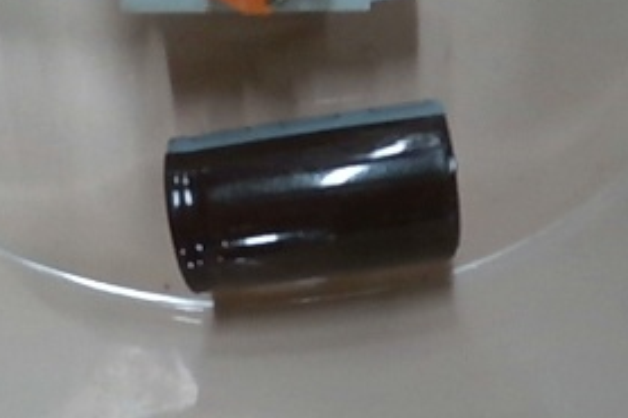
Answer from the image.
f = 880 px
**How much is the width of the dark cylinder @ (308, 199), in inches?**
about 1.2 inches

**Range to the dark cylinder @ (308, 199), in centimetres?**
about 16.9 centimetres

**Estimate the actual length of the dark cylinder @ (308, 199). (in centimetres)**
about 5.6 centimetres

